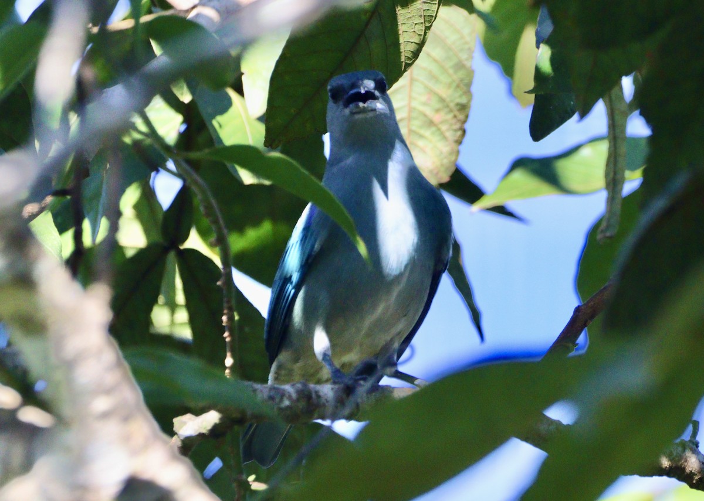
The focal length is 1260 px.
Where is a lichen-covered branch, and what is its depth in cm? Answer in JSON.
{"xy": [284, 409], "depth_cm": 43.9}
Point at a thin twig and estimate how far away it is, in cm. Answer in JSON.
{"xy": [222, 246], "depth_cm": 41.7}
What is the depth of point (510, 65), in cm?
62.4
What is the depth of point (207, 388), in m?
0.297
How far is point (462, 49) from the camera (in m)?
0.581
